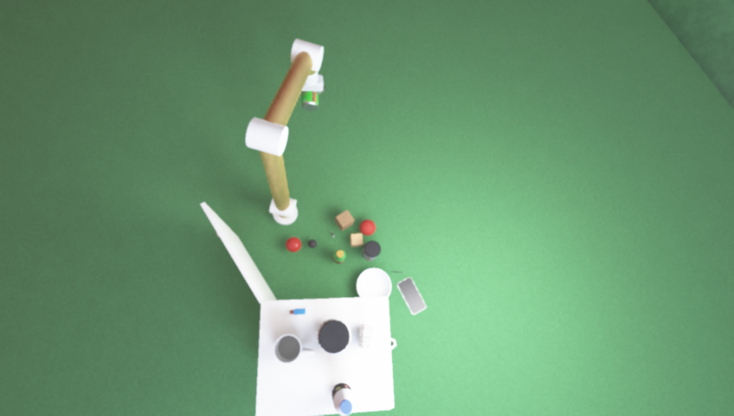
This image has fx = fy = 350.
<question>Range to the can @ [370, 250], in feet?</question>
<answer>5 ft.</answer>
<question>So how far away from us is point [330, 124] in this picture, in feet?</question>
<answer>6 ft.</answer>
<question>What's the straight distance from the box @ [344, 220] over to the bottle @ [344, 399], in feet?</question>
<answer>3 ft.</answer>
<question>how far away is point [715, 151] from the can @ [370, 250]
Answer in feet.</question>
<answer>7 ft.</answer>
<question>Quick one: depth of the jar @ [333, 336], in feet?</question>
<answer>3 ft.</answer>
